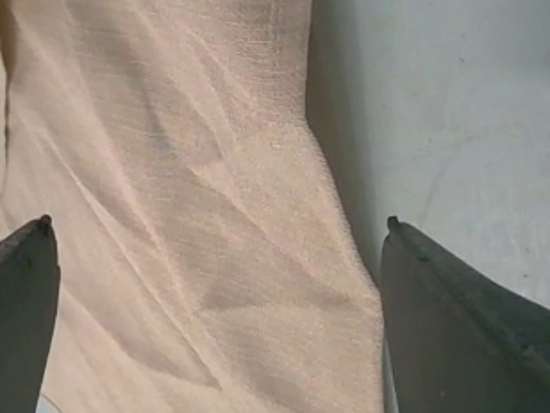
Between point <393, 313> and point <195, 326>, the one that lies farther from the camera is point <195, 326>.
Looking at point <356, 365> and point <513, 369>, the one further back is point <356, 365>.
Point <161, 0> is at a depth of 9.3 inches.
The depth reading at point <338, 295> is 9.6 inches.
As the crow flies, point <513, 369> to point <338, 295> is 6.3 inches.
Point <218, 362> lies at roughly 12.6 inches from the camera.
